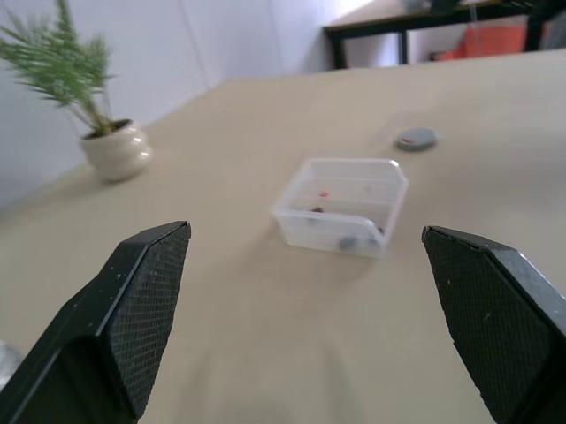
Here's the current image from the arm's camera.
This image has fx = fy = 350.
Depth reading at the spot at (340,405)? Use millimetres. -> 206 mm
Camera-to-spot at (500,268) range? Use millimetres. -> 71 mm
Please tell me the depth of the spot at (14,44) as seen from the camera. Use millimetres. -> 465 mm
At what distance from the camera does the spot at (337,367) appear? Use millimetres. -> 229 mm
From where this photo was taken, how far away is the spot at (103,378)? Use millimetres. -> 60 mm
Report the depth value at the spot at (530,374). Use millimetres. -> 61 mm
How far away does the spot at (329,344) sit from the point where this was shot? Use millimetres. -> 244 mm
